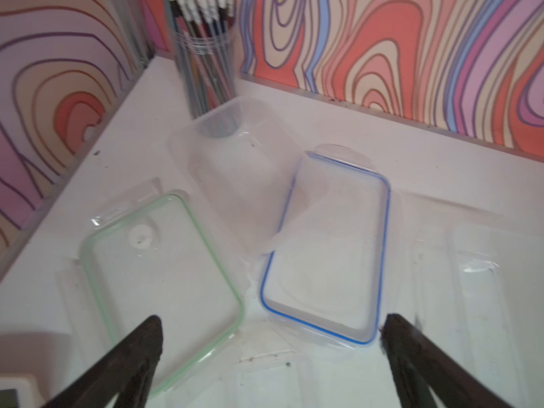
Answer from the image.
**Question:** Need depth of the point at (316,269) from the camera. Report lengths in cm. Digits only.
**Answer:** 30.7

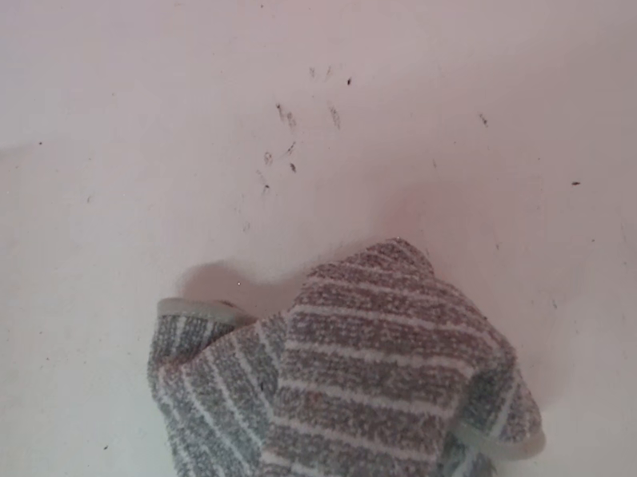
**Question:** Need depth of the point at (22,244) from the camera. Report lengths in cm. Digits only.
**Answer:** 28.9

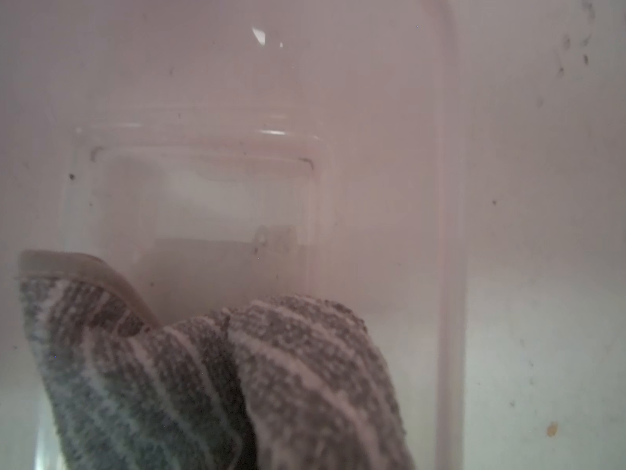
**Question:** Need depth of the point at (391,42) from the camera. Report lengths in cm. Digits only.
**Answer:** 14.5

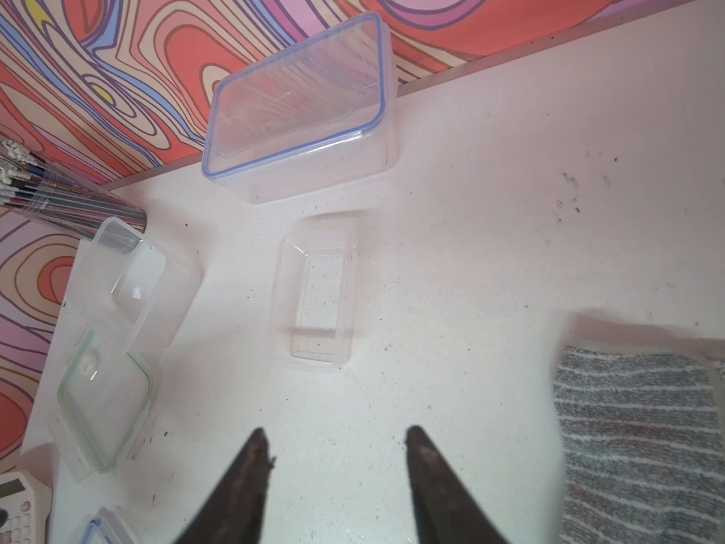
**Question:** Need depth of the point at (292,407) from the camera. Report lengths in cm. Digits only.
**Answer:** 32.9

